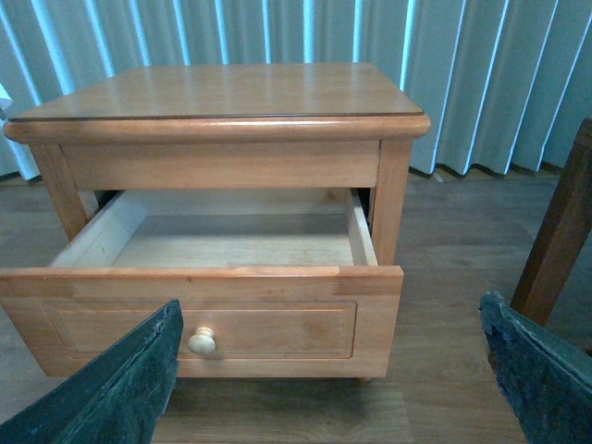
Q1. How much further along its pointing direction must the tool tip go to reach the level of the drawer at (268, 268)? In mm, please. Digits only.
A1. 186

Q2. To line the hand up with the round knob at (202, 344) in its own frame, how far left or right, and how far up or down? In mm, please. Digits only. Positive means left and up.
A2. +95, -192

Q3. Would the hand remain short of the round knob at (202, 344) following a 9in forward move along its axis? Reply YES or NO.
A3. NO

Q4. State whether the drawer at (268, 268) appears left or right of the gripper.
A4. left

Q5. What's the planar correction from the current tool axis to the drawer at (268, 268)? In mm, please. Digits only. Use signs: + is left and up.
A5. +33, -125

